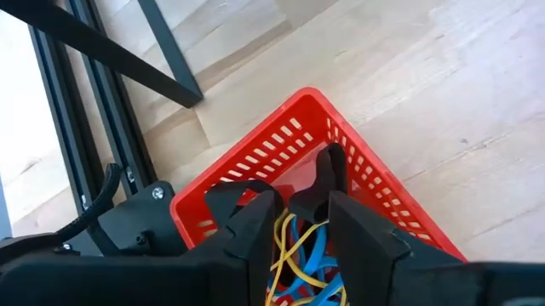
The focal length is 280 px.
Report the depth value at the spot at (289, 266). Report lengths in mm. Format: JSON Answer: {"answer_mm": 160}
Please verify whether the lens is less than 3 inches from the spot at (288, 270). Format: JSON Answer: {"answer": false}
